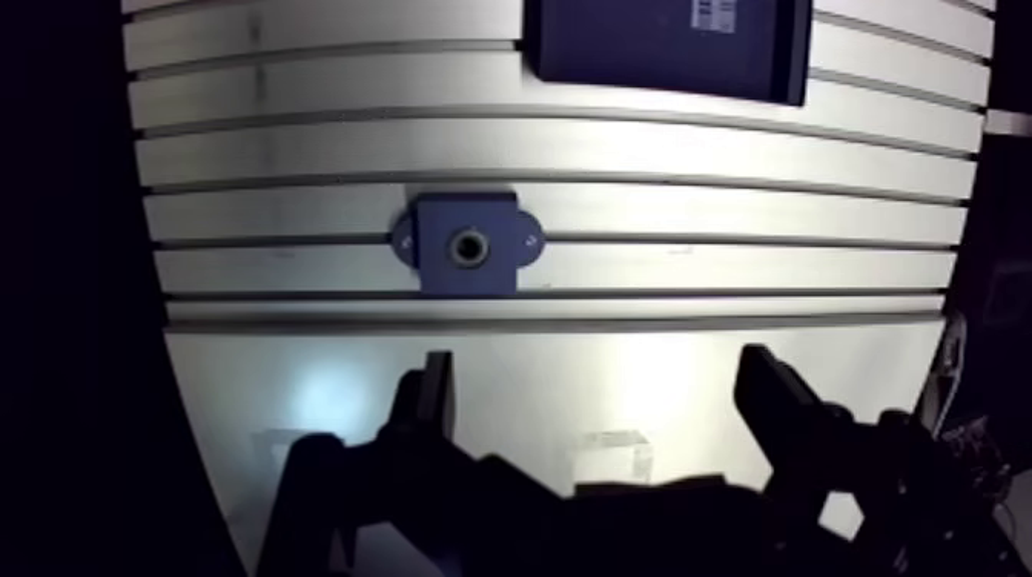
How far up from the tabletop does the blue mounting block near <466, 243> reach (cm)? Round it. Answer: Its top is 2 cm up.
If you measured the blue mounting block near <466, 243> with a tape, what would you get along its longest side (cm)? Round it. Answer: Somewhere around 12 cm.
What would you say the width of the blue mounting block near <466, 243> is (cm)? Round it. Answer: About 8 cm across.
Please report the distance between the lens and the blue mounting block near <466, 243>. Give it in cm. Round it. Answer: It's roughly 45 cm from the lens.
